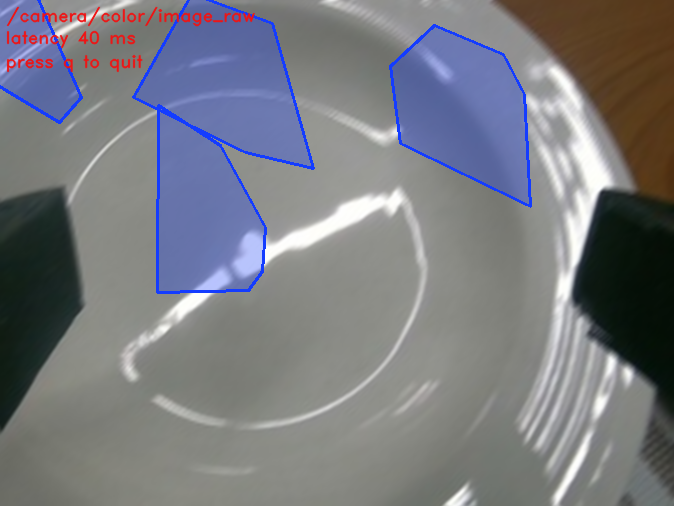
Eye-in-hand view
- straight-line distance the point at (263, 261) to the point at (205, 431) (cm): 5.1
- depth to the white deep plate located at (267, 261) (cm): 15.1
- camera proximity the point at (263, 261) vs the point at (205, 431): point at (205, 431)
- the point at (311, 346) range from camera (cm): 14.3
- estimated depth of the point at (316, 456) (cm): 13.0
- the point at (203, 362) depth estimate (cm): 13.7
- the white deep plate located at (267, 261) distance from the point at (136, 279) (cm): 3.9
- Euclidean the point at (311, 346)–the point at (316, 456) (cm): 3.0
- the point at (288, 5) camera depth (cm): 16.5
